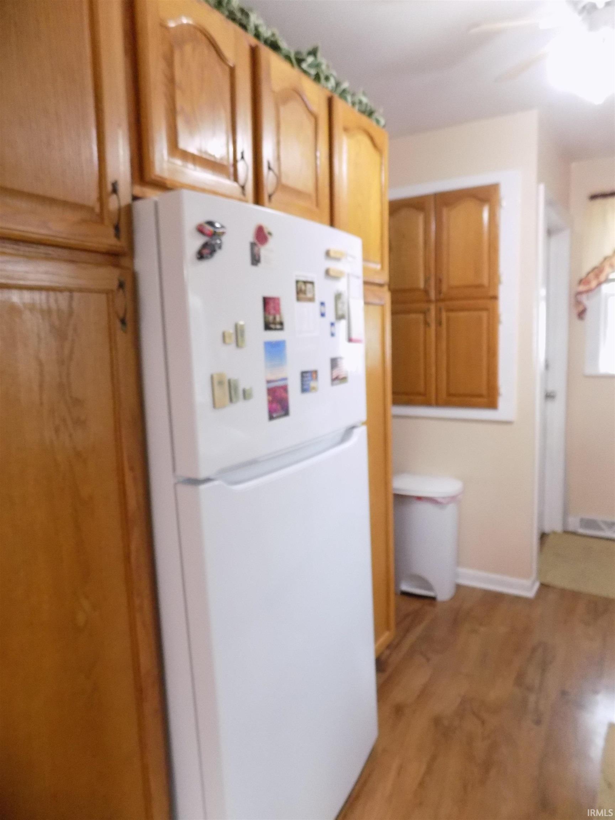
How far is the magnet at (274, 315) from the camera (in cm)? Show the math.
Edge pixels: (272, 296), (274, 331)
Real span ≈ 7.7 cm
Apparent span = sqrt((274 - 272)^2 + (331 - 296)^2) = 35 px
Focal length ≈ 540 px
Depth = focal length * real span / apparent span = 540 * 7.7 / 35 = 118.8 cm
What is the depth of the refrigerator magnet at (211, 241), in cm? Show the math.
Edge pixels: (209, 219), (209, 259)
Real span ≈ 7.7 cm
Apparent span = 259 - 219 = 40 px
Depth = focal length * real span / apparent span = 540 * 7.7 / 40 = 104.0 cm
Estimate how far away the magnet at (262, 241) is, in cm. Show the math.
Edge pixels: (266, 227), (251, 264)
Real span ≈ 8.6 cm
Apparent span = sqrt((266 - 251)^2 + (264 - 227)^2) = 40 px
Depth = focal length * real span / apparent span = 540 * 8.6 / 40 = 116.1 cm
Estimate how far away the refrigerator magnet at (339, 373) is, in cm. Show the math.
Edge pixels: (338, 356), (339, 385)
Real span ≈ 7.8 cm
Apparent span = sqrt((339 - 338)^2 + (385 - 356)^2) = 29 px
Depth = focal length * real span / apparent span = 540 * 7.8 / 29 = 145.2 cm
